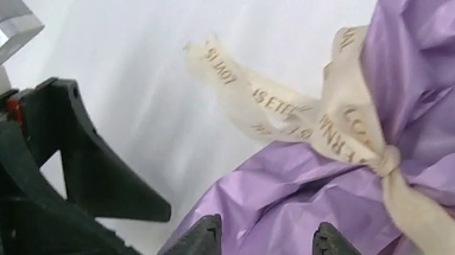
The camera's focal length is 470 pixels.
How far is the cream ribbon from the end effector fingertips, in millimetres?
102 mm.
